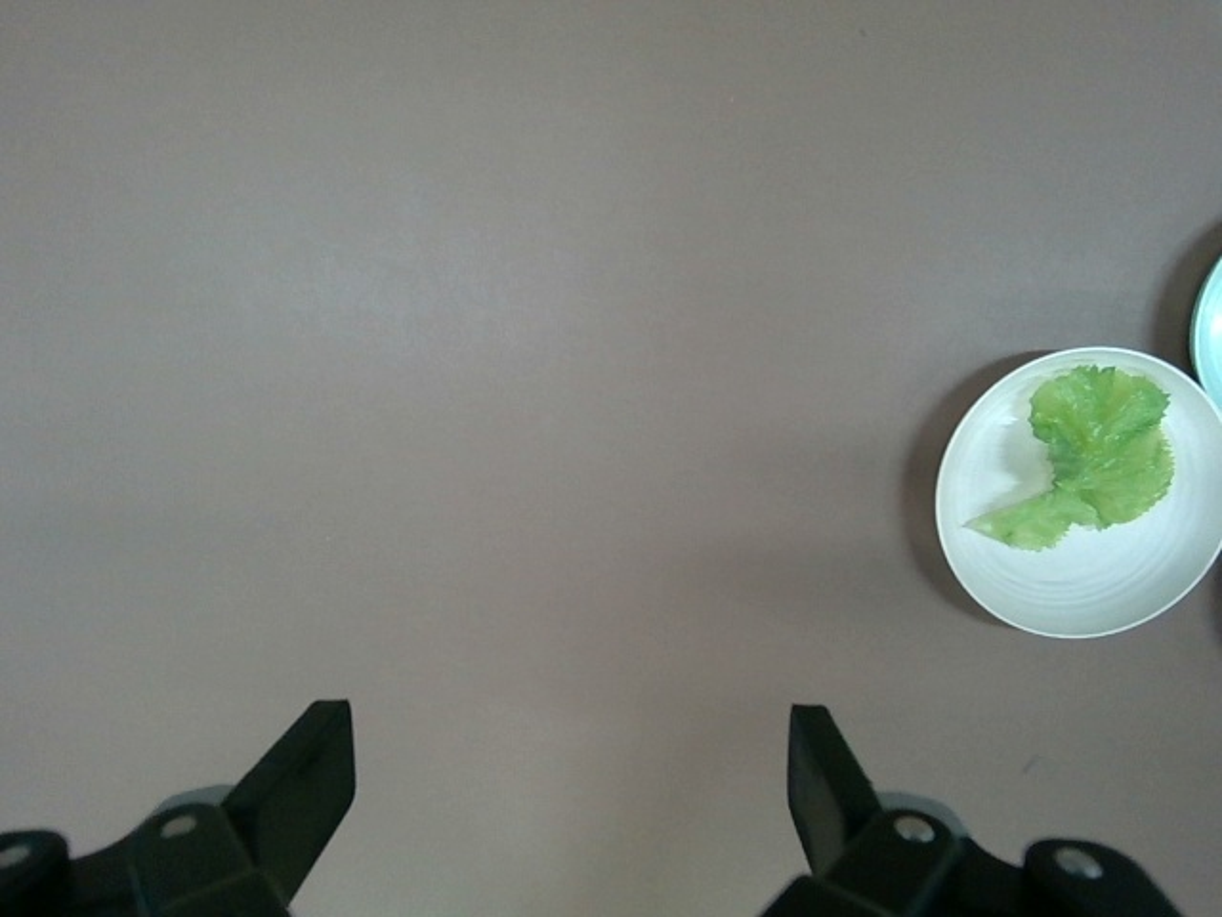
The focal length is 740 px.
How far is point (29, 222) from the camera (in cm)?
58.3
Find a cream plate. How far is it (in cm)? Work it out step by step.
Location: (1104, 581)
Edges: (1078, 350), (1078, 637)
Apparent size = 637 - 350 = 287 px
Real size ≈ 22.1 cm
Distance = focal length * real size / apparent size = 740 * 22.1 / 287 = 57.0 cm
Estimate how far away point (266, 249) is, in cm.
58.1
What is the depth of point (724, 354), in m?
0.582
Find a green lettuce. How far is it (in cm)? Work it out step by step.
Location: (1096, 415)
Edges: (1048, 546), (1133, 375)
Apparent size = sqrt((1133 - 1048)^2 + (546 - 375)^2) = 191 px
Real size ≈ 14.2 cm
Distance = focal length * real size / apparent size = 740 * 14.2 / 191 = 55.0 cm
